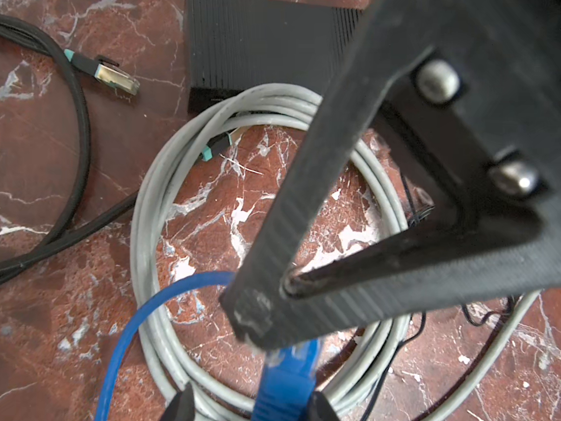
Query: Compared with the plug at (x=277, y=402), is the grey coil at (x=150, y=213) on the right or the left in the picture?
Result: left
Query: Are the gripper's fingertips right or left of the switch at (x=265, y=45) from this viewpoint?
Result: left
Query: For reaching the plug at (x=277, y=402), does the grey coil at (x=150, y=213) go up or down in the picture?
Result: down
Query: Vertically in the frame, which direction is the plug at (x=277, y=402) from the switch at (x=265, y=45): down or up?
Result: down
